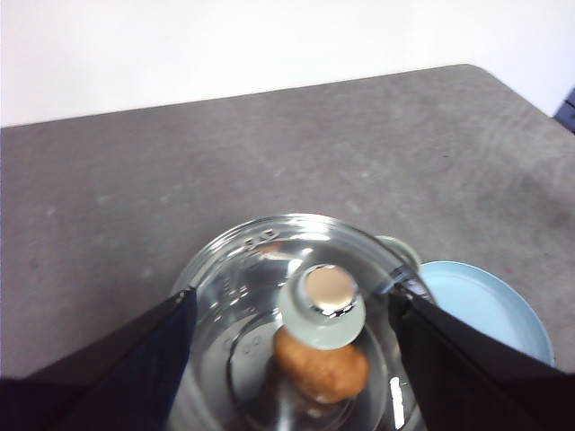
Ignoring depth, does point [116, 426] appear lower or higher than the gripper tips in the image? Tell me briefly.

Point [116, 426] is lower in the image.

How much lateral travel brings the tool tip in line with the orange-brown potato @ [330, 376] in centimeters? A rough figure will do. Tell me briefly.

Close to 3 centimetres to the right.

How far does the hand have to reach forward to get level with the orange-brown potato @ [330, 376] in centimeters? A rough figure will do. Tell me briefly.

16 centimetres or so.

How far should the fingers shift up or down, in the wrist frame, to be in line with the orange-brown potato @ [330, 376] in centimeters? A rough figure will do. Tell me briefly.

18 centimetres down relative to the gripper axis.

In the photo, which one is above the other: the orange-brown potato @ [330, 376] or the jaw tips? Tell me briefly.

The jaw tips appear above the orange-brown potato @ [330, 376] in the photo.

